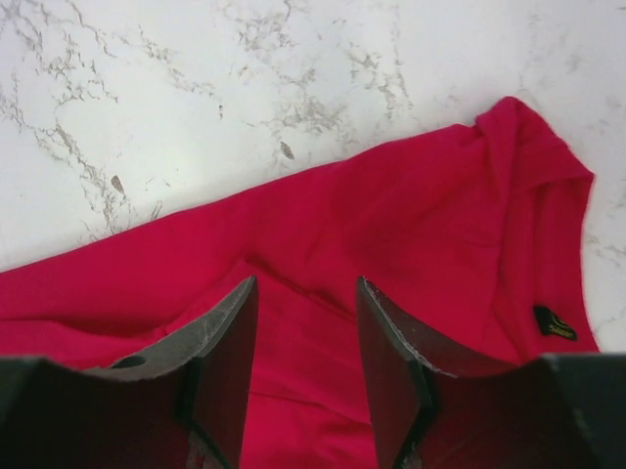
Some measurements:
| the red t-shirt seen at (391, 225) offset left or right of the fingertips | Right 4.8 centimeters. |
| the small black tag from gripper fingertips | 13.6 centimeters. |
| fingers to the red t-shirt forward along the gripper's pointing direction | 6.2 centimeters. |
